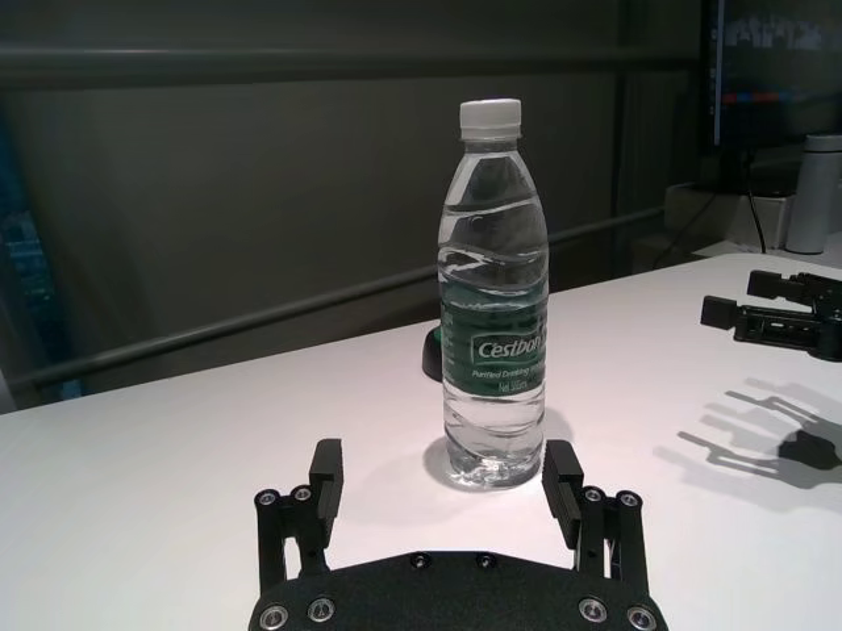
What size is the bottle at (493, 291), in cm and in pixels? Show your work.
Real size ≈ 22.9 cm
Edge pixels: (493, 100), (493, 487)
Size in the image = 487 - 100 = 387 px
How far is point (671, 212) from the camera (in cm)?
121.8
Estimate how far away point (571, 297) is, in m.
0.65
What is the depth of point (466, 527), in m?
0.30
